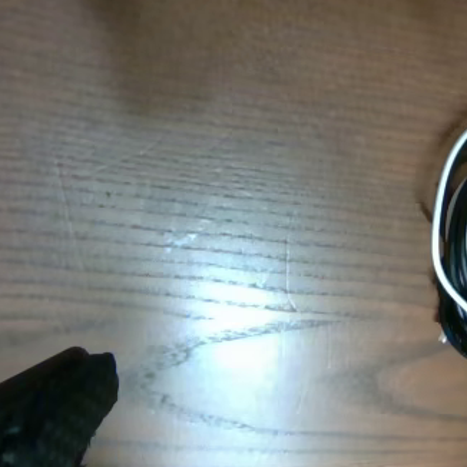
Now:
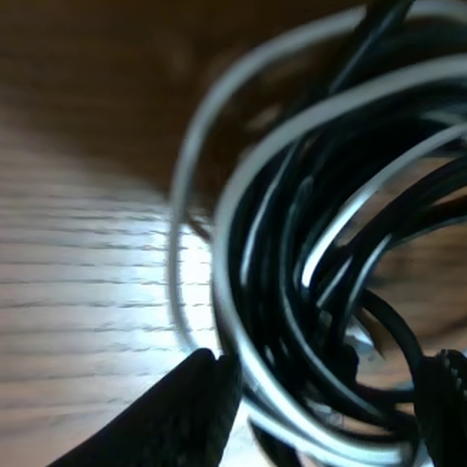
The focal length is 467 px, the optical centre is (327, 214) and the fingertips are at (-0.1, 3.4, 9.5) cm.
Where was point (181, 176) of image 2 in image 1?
[444, 177]
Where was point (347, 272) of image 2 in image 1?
out of view
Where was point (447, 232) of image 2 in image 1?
out of view
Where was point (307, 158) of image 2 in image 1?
out of view
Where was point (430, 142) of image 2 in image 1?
out of view
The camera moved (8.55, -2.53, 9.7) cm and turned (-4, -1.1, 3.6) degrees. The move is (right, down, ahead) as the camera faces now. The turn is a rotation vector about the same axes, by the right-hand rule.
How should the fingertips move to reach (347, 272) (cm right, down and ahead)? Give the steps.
Match in image 1: out of view, so can't triangulate
Depth by eye ≈ 11.5 cm
Right of the camera = (x − centre x) × depth / focal length = (347 − 327) × 11.5 / 467 = 0.5 cm
Down from the camera = (y − centre y) × depth / focal length = (272 − 214) × 11.5 / 467 = 1.4 cm
From the fingertips = (right, down, depth) − fingertips = (0.5, 1.4, 11.5) − (-0.1, 3.4, 9.5) = (0.6, -2.0, 2.0) cm
Would the fingertips close on that exact spot? no
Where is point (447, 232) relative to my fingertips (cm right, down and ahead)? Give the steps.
Match in image 1: out of view, so can't triangulate
Depth by eye ≈ 14.2 cm
Right of the camera = (x − centre x) × depth / focal length = (447 − 327) × 14.2 / 467 = 3.6 cm
Down from the camera = (y − centre y) × depth / focal length = (232 − 214) × 14.2 / 467 = 0.5 cm
From the fingertips = (right, down, depth) − fingertips = (3.6, 0.5, 14.2) − (-0.1, 3.4, 9.5) = (3.7, -2.9, 4.7) cm
Would the fingertips close on that exact spot? no
